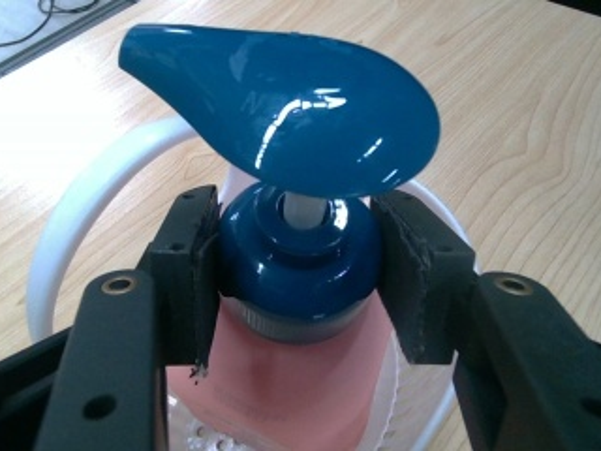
What is the true 3D distance from point 205,21 to the white round basket located at 72,226? 358 millimetres
What is the true 3D distance from point 477,98 to point 551,68? 73 millimetres
What is the true 3D distance from point 451,136 to point 91,87? 290 millimetres
What is the true 3D distance from point 504,247 to point 429,294? 193 millimetres
